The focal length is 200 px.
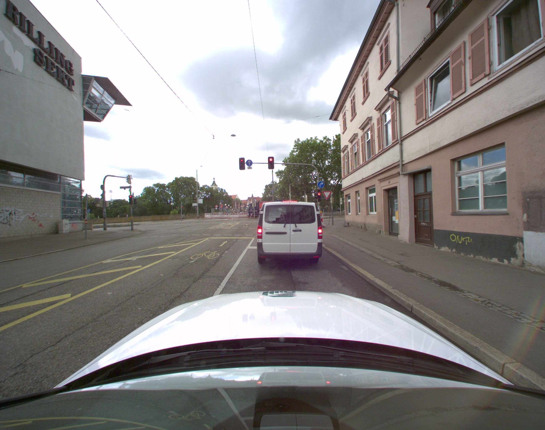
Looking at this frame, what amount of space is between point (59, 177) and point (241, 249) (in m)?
18.9

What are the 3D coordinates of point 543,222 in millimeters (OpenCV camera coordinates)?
(5885, 197, 4490)

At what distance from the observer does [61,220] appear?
645 inches

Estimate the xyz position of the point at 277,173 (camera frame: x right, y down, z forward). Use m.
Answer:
(0.15, -8.90, 45.88)

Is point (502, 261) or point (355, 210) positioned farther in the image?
point (355, 210)

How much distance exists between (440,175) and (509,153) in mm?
2143

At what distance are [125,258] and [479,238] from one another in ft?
36.5

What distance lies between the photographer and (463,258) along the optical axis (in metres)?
5.91

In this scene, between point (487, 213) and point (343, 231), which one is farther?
point (343, 231)

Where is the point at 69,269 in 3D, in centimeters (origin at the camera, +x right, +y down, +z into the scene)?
(-583, 157, 576)

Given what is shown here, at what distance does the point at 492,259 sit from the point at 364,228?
28.7 ft

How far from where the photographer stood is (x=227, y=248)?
29.2 ft

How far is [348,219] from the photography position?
1815 cm

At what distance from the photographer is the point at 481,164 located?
236 inches

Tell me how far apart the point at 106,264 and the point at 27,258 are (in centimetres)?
537

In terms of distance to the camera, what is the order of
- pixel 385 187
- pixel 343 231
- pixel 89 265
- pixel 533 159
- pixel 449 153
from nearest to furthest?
pixel 533 159 < pixel 89 265 < pixel 449 153 < pixel 385 187 < pixel 343 231

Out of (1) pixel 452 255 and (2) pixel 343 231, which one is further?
(2) pixel 343 231

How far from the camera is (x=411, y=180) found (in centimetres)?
899

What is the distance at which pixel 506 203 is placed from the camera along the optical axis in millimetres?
5182

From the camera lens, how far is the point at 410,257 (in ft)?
21.1

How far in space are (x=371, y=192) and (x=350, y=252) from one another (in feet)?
26.7

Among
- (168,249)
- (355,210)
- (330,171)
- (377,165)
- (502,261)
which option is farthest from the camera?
(330,171)

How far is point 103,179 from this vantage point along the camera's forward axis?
2119cm
